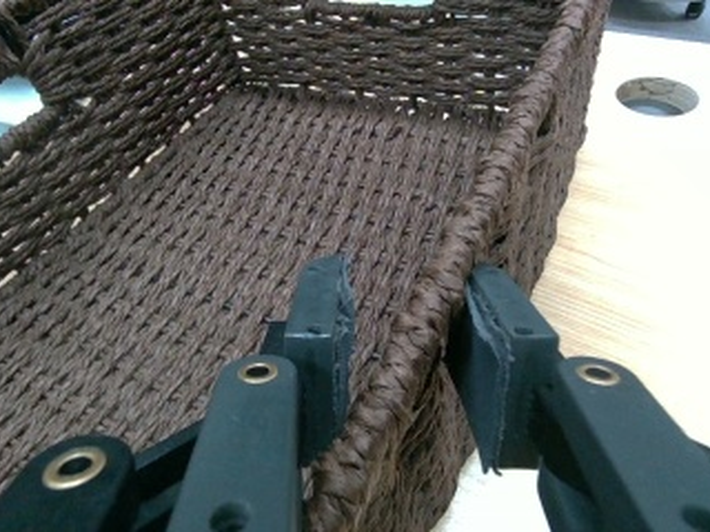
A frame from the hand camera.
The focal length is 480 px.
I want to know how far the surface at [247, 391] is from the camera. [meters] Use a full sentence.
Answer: The distance between the lens and the surface at [247, 391] is 0.066 meters.
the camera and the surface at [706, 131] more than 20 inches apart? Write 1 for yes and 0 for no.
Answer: 0
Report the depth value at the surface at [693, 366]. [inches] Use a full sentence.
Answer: The distance between the lens and the surface at [693, 366] is 7.7 inches.
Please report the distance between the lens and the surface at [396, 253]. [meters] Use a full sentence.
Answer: The camera is separated from the surface at [396, 253] by 0.239 meters.
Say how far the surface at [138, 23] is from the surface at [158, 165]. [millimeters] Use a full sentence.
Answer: The direct distance between the surface at [138, 23] and the surface at [158, 165] works out to 82 millimeters.
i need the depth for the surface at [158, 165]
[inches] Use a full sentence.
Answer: The surface at [158, 165] has a depth from the camera of 12.1 inches.
